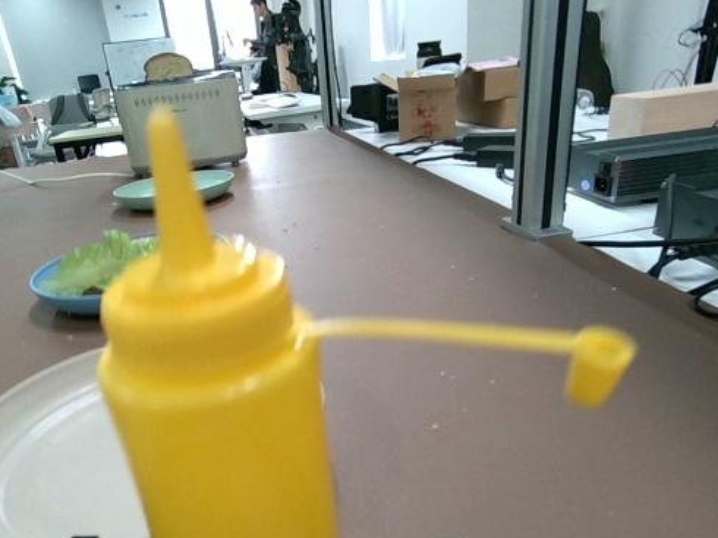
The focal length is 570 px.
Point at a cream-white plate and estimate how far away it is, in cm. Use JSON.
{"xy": [34, 475], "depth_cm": 29.7}
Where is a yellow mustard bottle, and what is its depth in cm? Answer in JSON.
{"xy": [210, 364], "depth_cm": 10.1}
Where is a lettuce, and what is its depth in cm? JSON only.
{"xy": [90, 269], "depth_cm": 51.7}
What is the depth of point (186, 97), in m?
1.117
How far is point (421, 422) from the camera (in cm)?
31.5
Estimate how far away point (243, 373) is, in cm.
10.3
